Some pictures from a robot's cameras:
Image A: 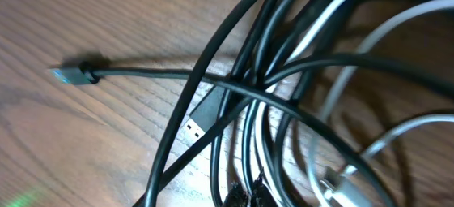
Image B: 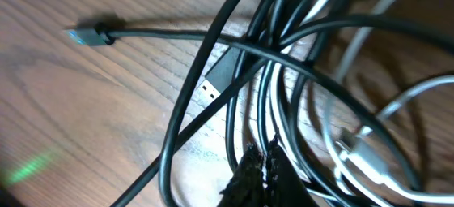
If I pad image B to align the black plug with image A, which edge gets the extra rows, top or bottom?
top

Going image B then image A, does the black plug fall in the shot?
yes

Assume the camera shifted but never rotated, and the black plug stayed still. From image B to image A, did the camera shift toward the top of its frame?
yes

